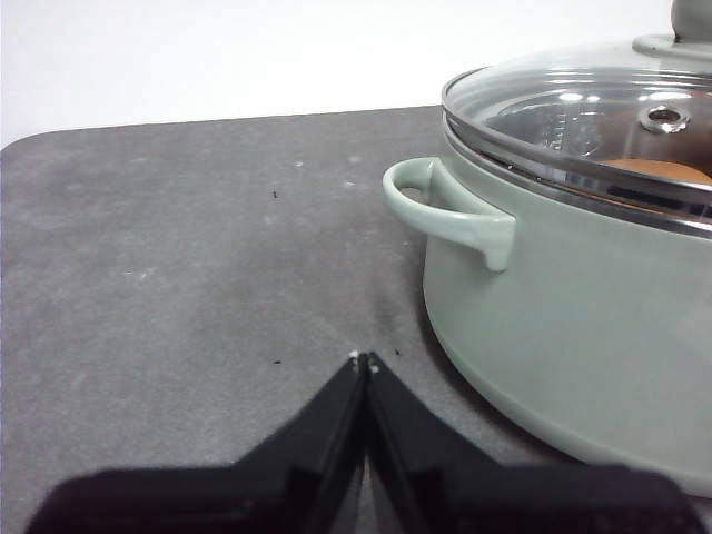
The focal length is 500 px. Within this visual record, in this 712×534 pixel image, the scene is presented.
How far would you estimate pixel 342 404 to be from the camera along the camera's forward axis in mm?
100

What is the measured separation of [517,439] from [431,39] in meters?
0.624

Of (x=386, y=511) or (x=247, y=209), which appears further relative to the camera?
(x=247, y=209)

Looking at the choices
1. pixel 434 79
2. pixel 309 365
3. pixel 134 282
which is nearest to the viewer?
pixel 309 365

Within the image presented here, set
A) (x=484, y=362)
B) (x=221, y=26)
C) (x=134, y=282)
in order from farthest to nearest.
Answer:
(x=221, y=26), (x=134, y=282), (x=484, y=362)

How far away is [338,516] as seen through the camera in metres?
0.089

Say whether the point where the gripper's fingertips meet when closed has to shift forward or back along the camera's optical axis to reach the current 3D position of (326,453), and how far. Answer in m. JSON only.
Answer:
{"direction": "back", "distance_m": 0.051}

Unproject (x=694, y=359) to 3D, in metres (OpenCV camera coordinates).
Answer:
(0.113, 0.032, 0.173)

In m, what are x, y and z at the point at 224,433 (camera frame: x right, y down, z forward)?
(-0.072, 0.085, 0.259)

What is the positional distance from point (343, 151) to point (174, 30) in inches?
11.19

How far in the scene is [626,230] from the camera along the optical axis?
0.546 ft

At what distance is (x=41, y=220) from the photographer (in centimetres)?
47.1

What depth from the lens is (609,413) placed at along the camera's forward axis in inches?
7.88

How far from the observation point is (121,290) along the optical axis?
0.370 metres

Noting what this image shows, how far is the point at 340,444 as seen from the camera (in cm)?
8.7

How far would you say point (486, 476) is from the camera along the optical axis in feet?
0.183

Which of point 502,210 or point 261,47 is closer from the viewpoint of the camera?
point 502,210

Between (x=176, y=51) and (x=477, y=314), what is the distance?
61.3cm

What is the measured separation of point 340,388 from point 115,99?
717 mm

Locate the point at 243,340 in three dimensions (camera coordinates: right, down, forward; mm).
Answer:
(-76, 46, 318)

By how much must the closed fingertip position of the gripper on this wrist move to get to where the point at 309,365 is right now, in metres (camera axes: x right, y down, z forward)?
(-0.032, 0.031, 0.165)

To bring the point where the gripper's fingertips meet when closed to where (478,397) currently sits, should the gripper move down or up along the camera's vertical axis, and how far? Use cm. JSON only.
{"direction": "down", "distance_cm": 4.3}

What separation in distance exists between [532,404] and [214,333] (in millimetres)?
199

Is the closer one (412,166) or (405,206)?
(405,206)

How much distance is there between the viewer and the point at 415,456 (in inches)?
3.17

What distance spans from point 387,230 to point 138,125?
46.1 cm

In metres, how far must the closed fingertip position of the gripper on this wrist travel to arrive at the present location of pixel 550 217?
0.096
